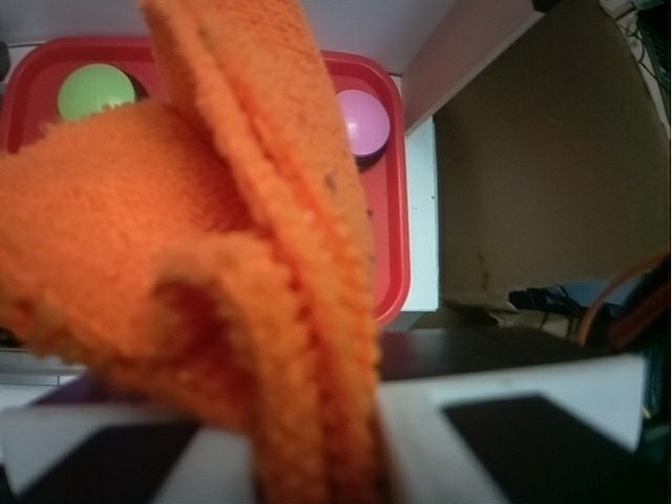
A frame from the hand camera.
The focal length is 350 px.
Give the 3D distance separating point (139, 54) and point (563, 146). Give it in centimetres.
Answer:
39.2 centimetres
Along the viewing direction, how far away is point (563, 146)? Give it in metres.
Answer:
0.274 metres
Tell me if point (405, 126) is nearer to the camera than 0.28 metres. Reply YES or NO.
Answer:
NO
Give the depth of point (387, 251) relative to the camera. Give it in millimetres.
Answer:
364 millimetres
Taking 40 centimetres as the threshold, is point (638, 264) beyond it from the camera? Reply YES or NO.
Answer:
NO
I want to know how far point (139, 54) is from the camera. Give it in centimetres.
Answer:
31.6 centimetres
